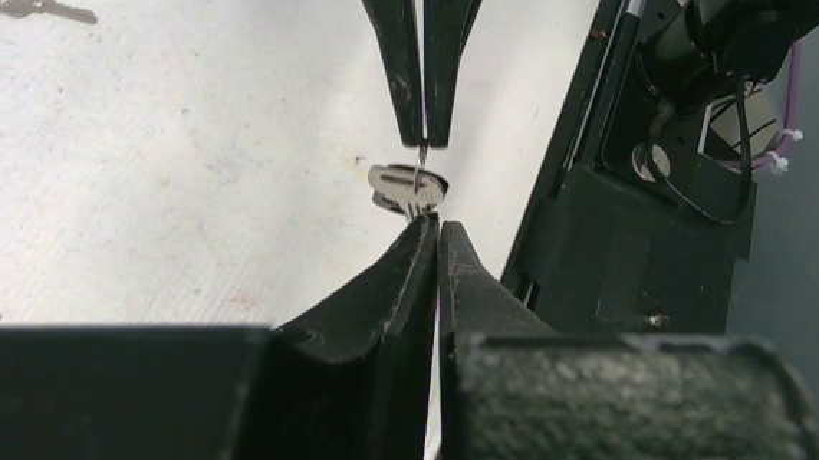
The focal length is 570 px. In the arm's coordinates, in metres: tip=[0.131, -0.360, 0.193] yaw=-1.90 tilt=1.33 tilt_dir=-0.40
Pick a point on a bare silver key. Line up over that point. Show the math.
Bare silver key: at (394, 181)
Where the gripper would land: (356, 330)
Error right in the picture ≈ -0.008 m (measured in the arm's xy plane; from this camera angle, the point appears right of the landing spot)
Error up in the picture ≈ 0.024 m
Picture right, in the arm's axes = (cos(yaw), sin(yaw)) = (cos(-1.90), sin(-1.90)) = (-0.323, -0.946)
Picture up, in the arm's axes = (-sin(yaw), cos(yaw)) = (0.946, -0.323)
Move = error right × picture right + error up × picture up = -0.008 × (-0.323, -0.946) + 0.024 × (0.946, -0.323) = (0.025, 0.000) m
Goal = tip + move = (0.131, -0.360) + (0.025, 0.000) = (0.156, -0.360) m
Distance to move = √(0.025² + 0.000²) = 0.025 m
Lined up already (within 0.02 m)? 0.025 ≥ 0.02, so no
